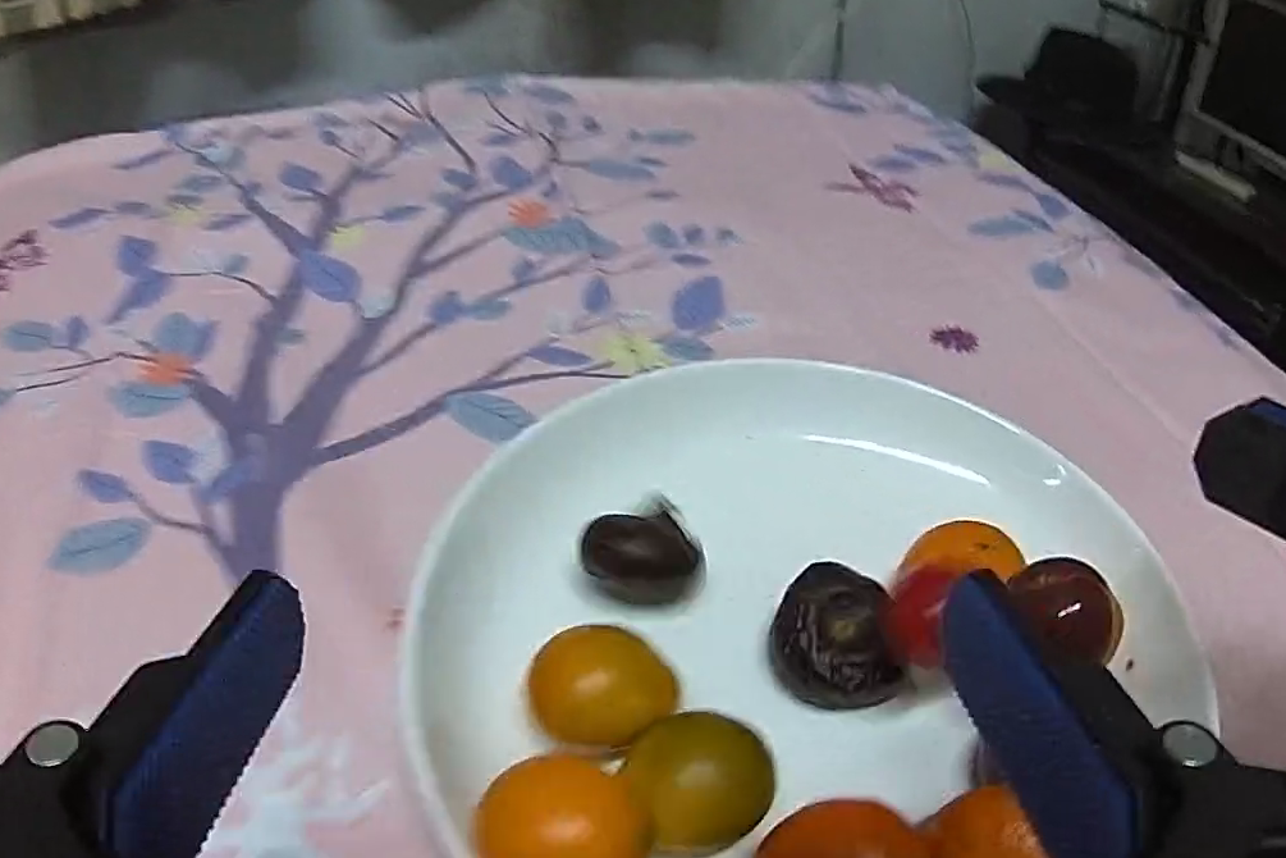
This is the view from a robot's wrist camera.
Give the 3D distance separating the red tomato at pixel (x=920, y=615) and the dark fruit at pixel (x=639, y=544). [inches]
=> 3.5 in
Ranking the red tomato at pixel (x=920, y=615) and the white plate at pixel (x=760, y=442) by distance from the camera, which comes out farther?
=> The white plate
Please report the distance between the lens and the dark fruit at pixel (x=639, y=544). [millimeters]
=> 237 mm
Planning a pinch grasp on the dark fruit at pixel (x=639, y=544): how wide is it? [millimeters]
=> 37 mm
